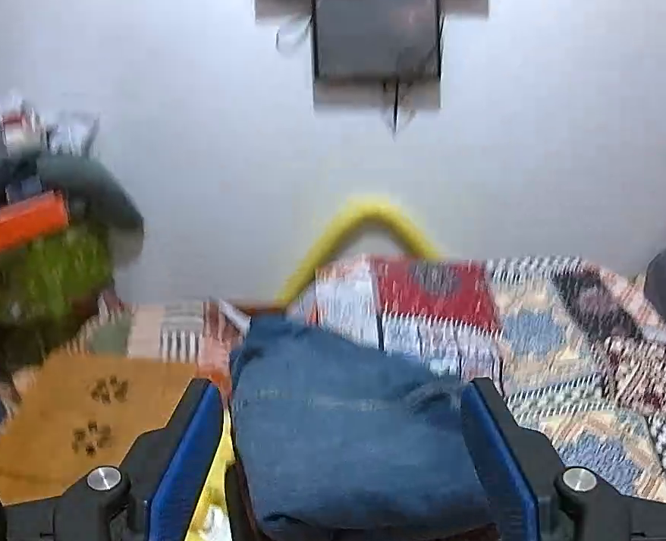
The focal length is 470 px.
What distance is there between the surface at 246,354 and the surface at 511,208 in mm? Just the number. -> 1393
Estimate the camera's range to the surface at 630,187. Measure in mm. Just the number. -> 1517
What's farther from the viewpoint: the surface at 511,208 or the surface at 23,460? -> surface at 511,208
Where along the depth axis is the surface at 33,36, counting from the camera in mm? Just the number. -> 1395
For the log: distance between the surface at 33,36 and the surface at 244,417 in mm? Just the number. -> 1857
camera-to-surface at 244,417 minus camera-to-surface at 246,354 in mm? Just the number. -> -113
